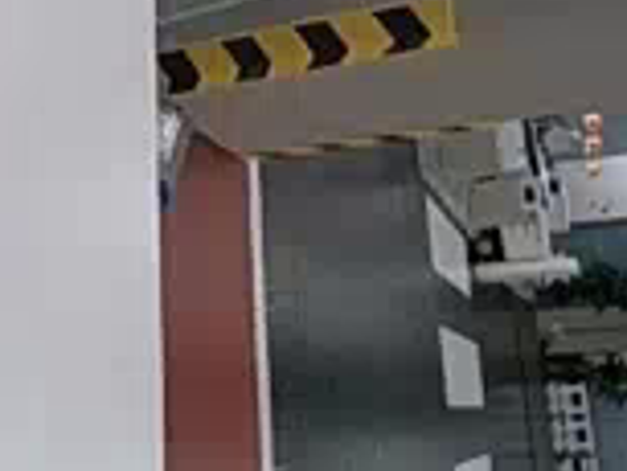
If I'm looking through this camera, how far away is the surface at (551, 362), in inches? Maybe 531.3 inches.
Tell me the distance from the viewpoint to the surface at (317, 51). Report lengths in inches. Estimated at 83.6 inches.
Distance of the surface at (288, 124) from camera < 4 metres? yes
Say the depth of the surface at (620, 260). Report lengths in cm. It's 1327.6 centimetres away.
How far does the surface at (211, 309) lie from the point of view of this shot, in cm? 261.0 centimetres, roughly.
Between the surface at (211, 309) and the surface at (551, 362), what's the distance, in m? ~11.535 metres
